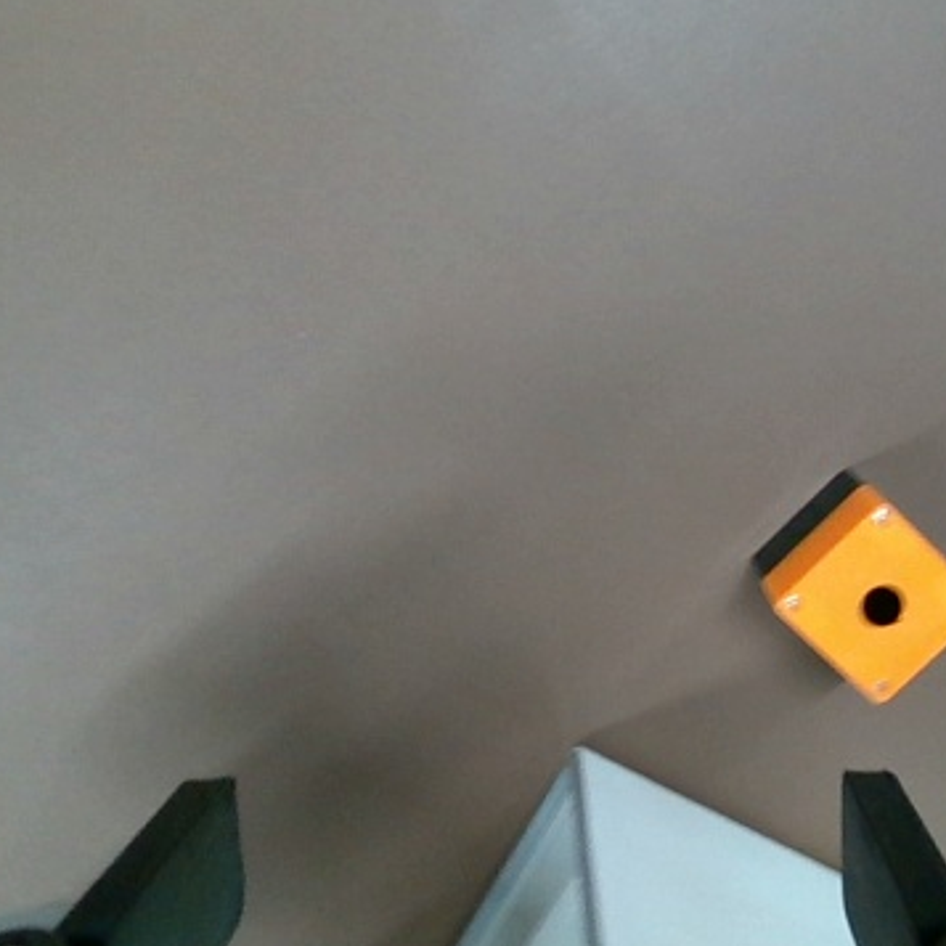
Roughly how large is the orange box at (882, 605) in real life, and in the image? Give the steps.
True size ~ 9.6 cm
Edge pixels: (794, 517), (934, 657)
Apparent size = sqrt((934 - 794)**2 + (657 - 517)**2) = 198 px
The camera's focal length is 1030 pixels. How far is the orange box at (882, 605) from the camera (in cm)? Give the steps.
Distance = focal length * true size / apparent size = 1030 * 9.6 / 198 = 49.9 cm
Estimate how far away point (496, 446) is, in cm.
51.9
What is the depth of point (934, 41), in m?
0.49
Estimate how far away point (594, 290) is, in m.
0.51
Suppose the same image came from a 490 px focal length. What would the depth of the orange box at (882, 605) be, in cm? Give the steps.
Distance = focal length * true size / apparent size = 490 * 9.6 / 198 = 23.8 cm
